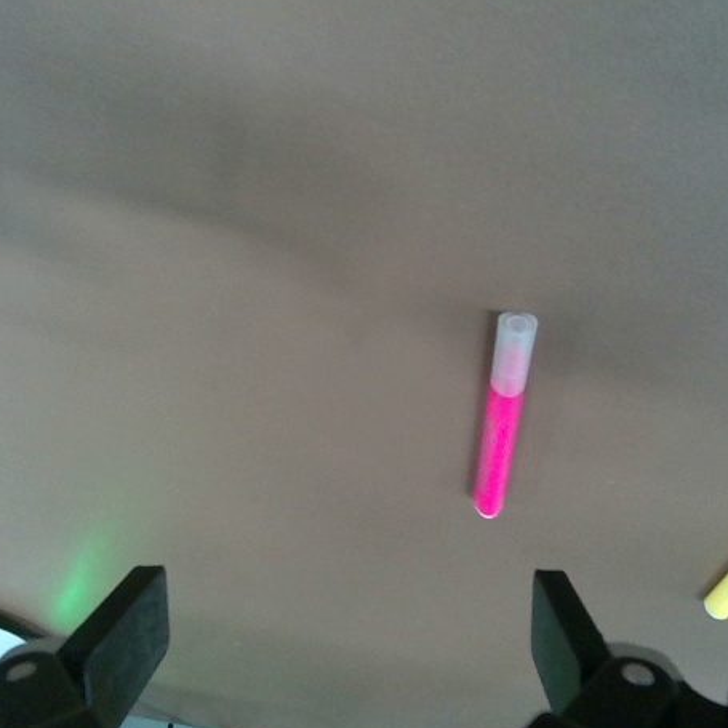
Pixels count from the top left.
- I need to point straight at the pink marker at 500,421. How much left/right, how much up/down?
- Correction is 6.0 centimetres right and 3.0 centimetres up.
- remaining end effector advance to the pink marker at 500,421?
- 11.8 centimetres in the pointing direction.
